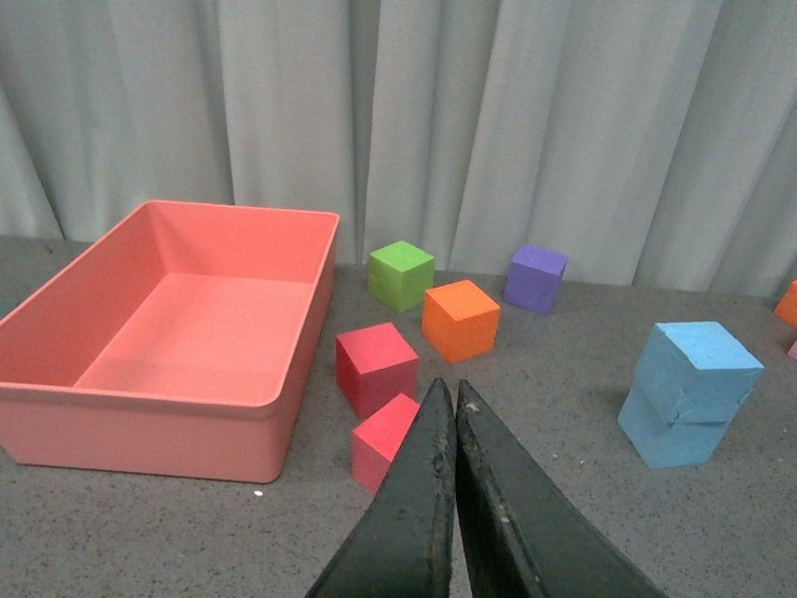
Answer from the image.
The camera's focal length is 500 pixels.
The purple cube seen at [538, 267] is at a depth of 620 millimetres.
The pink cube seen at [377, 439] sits 378 millimetres from the camera.
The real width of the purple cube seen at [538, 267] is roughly 64 millimetres.
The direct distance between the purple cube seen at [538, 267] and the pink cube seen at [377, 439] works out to 342 millimetres.
